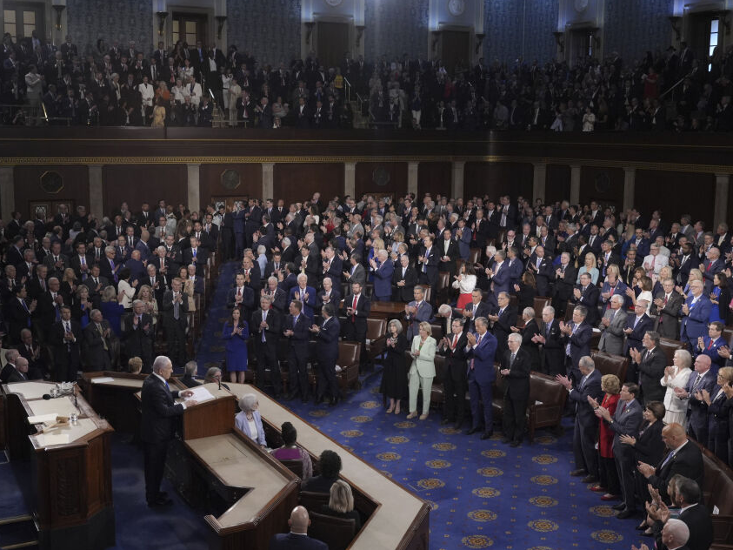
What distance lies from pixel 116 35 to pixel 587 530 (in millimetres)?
23351

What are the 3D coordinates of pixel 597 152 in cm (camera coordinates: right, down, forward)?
(658, -348, 2330)

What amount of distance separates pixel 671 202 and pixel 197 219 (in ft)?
40.2

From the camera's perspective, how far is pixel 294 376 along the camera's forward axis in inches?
509

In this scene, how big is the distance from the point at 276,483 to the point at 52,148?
16633 mm

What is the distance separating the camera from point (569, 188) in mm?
24563

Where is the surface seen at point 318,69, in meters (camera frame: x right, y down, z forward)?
(-1.49, -6.39, 25.45)

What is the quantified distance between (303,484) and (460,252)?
10.4 metres

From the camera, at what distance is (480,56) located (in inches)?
1247

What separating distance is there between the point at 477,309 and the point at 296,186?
13747 millimetres

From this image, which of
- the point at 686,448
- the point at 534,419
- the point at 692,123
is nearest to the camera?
the point at 686,448

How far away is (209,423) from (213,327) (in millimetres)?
7469

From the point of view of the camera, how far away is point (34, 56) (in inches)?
879

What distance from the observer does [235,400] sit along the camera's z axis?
9384 millimetres

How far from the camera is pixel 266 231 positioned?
18.9 metres

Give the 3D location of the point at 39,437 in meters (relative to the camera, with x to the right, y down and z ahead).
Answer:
(-3.17, 1.57, 7.94)

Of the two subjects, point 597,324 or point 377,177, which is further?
point 377,177

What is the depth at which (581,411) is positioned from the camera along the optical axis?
971 cm

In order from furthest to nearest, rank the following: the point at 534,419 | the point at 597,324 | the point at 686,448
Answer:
1. the point at 597,324
2. the point at 534,419
3. the point at 686,448

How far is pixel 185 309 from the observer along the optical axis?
46.8 feet

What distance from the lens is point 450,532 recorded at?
8.71 meters

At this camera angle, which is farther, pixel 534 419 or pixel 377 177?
pixel 377 177

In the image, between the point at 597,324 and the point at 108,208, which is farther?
the point at 108,208
